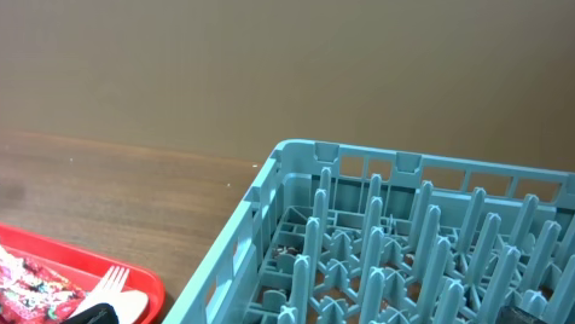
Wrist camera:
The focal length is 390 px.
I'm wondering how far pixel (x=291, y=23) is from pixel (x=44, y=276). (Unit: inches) Roughly 16.9 inches
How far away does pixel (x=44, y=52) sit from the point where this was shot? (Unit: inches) Roughly 26.3 inches
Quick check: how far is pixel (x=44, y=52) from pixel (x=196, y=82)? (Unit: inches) Roughly 10.5 inches
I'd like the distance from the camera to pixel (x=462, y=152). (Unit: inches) Roughly 22.7 inches
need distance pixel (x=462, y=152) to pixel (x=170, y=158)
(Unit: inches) Roughly 18.1 inches
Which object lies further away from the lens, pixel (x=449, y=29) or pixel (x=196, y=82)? Pixel (x=196, y=82)
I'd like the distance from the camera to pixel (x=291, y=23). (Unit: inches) Roughly 22.2 inches
